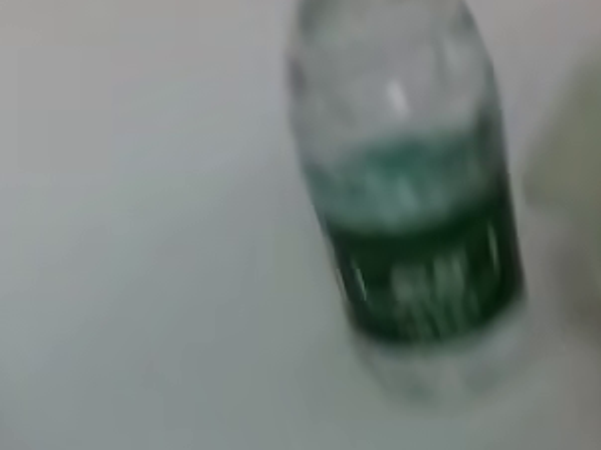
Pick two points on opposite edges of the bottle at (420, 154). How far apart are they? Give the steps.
Real size ~ 5.7 cm
Endpoints: (303, 170), (505, 143)
Size in pixels = sqrt((505 - 303)**2 + (170 - 143)**2) = 204 px
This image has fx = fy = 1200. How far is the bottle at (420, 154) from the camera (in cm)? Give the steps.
Distance from the camera = focal length * real size / size in pixels = 1200 * 5.7 / 204 = 33.5 cm
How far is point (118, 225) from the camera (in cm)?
53.3
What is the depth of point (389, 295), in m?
0.366
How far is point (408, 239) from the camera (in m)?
0.347
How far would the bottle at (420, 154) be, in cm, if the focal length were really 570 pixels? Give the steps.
Distance from the camera = focal length * real size / size in pixels = 570 * 5.7 / 204 = 15.9 cm
